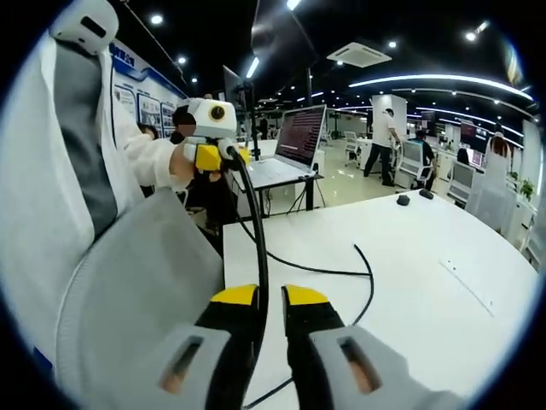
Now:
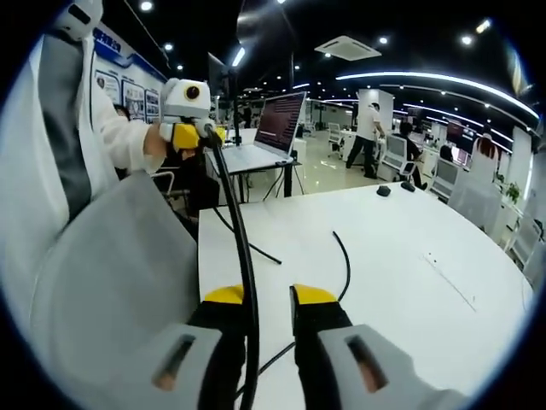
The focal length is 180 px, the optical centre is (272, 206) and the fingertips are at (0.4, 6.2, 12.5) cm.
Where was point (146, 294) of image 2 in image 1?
[172, 309]
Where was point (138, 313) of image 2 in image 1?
[164, 327]
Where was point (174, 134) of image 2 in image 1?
[197, 155]
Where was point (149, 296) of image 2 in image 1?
[176, 311]
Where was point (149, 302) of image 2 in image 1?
[176, 317]
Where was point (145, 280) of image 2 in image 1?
[172, 296]
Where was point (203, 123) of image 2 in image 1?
[226, 145]
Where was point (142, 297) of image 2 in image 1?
[169, 312]
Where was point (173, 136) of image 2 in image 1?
[196, 157]
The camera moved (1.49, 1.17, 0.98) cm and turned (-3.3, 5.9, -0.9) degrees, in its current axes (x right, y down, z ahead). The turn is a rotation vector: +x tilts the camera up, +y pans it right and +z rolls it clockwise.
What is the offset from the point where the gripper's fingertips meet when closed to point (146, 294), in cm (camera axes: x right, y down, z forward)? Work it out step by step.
Same point in image 1: (172, 309)
Lens distortion: too large to triangulate
Depth by eye: about 21.9 cm
Right of the camera: about -21.1 cm
Down from the camera: about 14.8 cm
Offset = (right, down, depth) - fingertips = (-21.1, 14.8, 21.9) - (0.4, 6.2, 12.5) = (-21.5, 8.6, 9.4) cm
Between the fingers? no
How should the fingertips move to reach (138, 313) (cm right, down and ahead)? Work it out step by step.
Same point in image 1: (164, 327)
Lens distortion: too large to triangulate
Depth by eye: about 18.2 cm
Right of the camera: about -20.7 cm
Down from the camera: about 16.6 cm
Offset = (right, down, depth) - fingertips = (-20.7, 16.6, 18.2) - (0.4, 6.2, 12.5) = (-21.1, 10.4, 5.7) cm
Between the fingers? no
